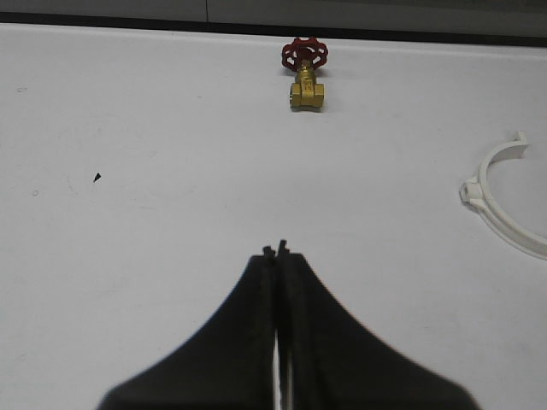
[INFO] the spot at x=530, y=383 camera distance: 29.6 cm
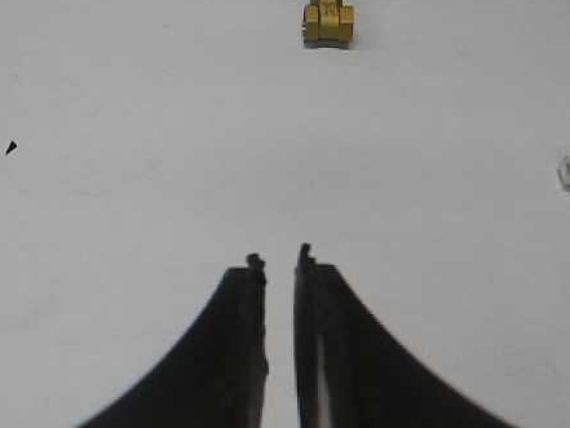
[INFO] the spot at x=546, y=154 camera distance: 40.2 cm
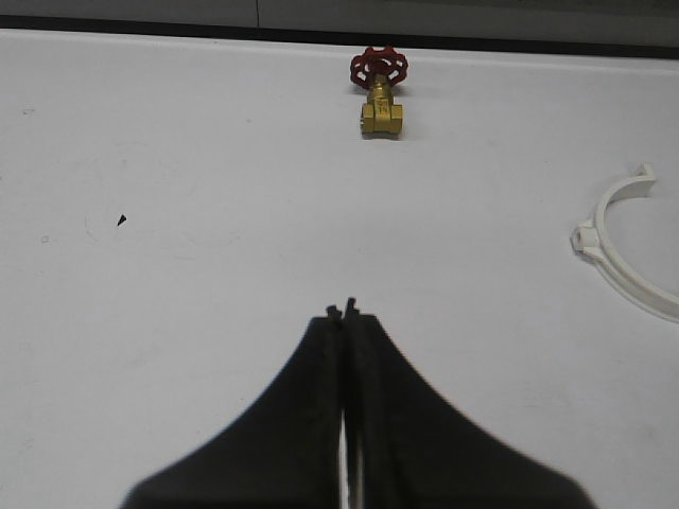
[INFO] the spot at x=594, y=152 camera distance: 45.2 cm
